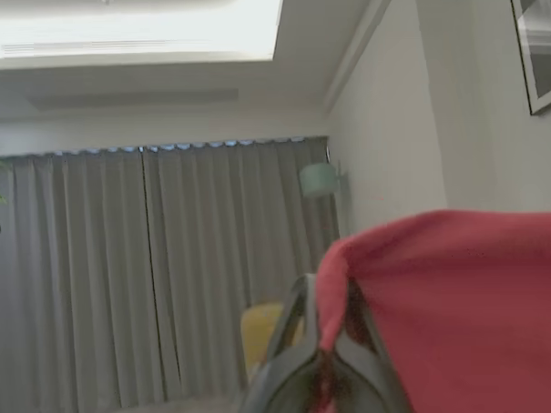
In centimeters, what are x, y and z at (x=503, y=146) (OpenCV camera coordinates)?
(103.0, -27.9, 194.7)

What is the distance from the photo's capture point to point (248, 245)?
151.14 inches

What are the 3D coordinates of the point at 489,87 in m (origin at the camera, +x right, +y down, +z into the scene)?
(0.992, -0.555, 2.026)

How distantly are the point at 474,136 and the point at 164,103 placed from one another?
259.4cm

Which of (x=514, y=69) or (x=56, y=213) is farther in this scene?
(x=56, y=213)

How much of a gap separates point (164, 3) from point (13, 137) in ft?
6.081

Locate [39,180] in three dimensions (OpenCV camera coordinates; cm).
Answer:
(-185.4, -19.4, 374.3)

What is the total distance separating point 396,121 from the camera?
96.53 inches

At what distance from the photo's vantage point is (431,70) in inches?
81.31

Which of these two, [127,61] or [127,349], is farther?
[127,349]

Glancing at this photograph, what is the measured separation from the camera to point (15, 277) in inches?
140.68

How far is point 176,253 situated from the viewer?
3750mm

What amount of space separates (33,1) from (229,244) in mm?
2069

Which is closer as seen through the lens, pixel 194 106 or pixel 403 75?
pixel 403 75

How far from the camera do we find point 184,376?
3.556 m

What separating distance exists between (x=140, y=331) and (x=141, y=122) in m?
1.708

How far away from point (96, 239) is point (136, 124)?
0.996 meters

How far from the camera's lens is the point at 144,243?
373.2 centimetres

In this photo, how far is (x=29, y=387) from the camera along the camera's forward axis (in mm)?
3415

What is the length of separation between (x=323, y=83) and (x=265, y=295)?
5.931 feet

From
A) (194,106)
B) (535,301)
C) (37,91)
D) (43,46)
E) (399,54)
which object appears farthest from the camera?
(194,106)

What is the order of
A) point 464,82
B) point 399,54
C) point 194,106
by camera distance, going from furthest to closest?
point 194,106 > point 399,54 > point 464,82

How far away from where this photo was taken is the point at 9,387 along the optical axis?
11.149 ft
